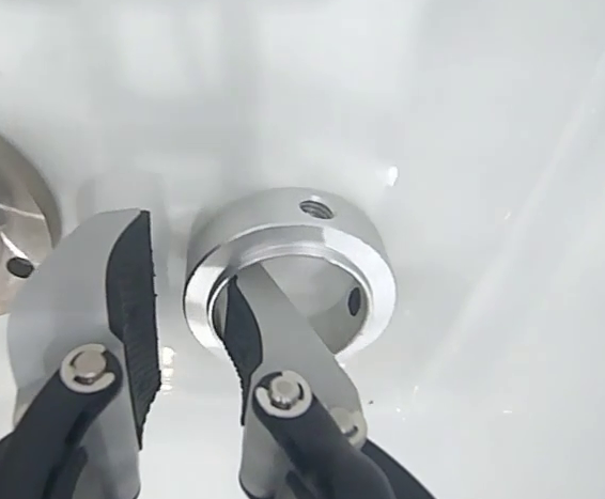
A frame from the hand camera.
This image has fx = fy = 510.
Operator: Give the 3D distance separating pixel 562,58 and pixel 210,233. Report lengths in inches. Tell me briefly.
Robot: From pixel 562,58 to pixel 210,233 it is 3.0 in.
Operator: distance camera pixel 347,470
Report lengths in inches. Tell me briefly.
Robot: The distance from the camera to pixel 347,470 is 3.1 in.
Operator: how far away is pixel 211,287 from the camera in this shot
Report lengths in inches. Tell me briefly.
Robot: From the viewpoint of this photo, pixel 211,287 is 4.6 in away.
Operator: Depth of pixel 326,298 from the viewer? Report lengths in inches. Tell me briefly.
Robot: Along the camera's viewing axis, pixel 326,298 is 5.3 in out.
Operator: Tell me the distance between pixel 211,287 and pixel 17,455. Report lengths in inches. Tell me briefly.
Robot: The vector from pixel 211,287 to pixel 17,455 has a length of 2.2 in.
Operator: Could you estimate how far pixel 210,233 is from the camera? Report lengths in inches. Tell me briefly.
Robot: The estimated depth of pixel 210,233 from the camera is 4.5 in.
